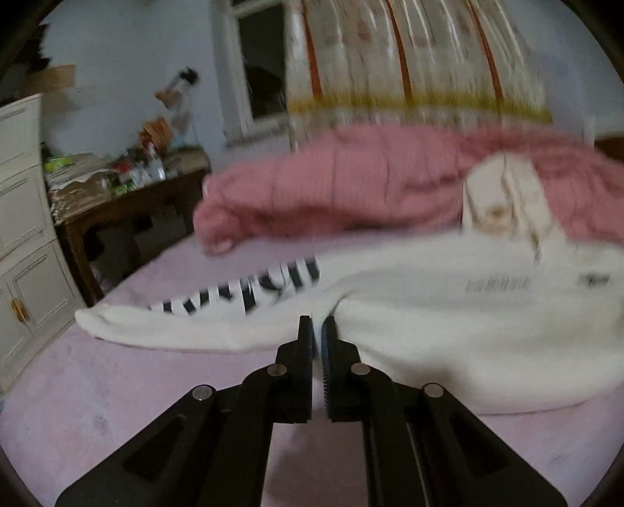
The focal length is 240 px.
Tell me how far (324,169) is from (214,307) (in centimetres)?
31.3

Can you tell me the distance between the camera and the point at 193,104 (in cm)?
112.4

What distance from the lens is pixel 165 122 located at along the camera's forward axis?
114.7 centimetres

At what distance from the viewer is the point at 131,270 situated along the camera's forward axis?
1117 mm

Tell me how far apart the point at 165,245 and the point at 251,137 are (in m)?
0.81

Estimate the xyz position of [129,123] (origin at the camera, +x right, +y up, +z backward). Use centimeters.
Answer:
(-121.6, 91.9, -106.2)

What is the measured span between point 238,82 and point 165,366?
1.57m

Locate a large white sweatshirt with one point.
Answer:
(449, 312)

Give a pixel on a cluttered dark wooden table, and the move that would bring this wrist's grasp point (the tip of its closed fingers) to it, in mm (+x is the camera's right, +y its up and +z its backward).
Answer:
(129, 195), offset (-793, 316, -672)

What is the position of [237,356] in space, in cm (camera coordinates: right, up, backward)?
(-7.7, -10.2, -23.1)

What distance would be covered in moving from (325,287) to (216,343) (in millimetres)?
157

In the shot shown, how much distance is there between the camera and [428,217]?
451 millimetres

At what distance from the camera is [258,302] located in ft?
1.05

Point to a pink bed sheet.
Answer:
[117,390]

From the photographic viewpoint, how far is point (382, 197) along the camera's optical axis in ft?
1.46

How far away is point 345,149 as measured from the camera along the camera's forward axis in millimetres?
475

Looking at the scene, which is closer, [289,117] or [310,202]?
[310,202]

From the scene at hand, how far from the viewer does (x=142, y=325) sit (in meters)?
0.26

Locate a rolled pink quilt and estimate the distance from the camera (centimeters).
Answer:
(351,187), 43.1 centimeters

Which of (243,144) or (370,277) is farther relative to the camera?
(243,144)

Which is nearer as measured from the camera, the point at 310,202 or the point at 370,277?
the point at 370,277
